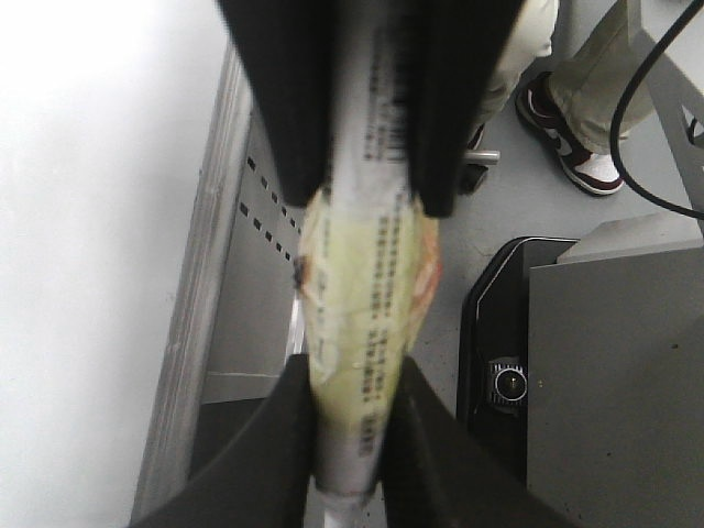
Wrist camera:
Input: In tool terms, how much left/right and up/down until the tool tip points at the taped marker @ 369,276, in millimeters? Roughly is fine. Spell it out.
Output: three millimetres right; thirty-eight millimetres up
